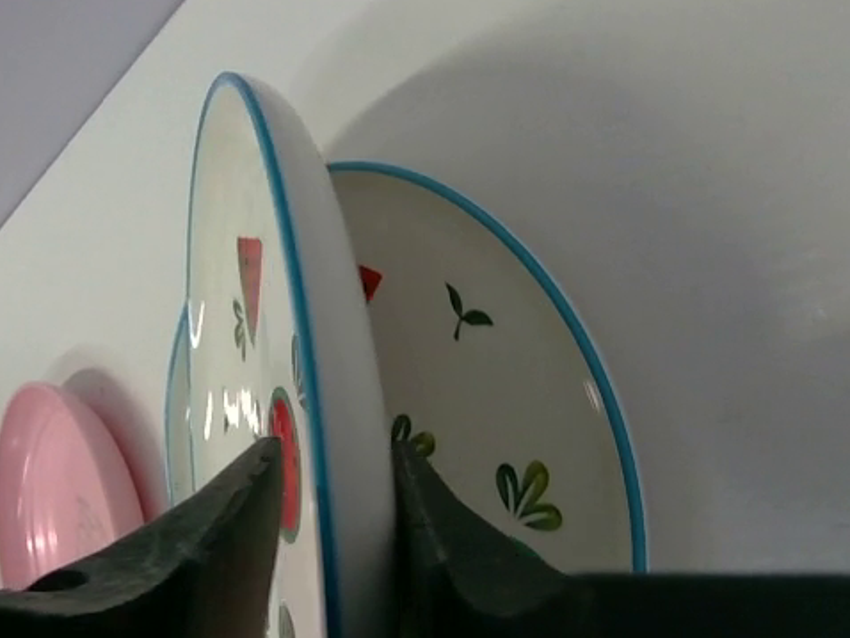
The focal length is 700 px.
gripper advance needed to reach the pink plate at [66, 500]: 127 mm
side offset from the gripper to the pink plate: left: 173 mm
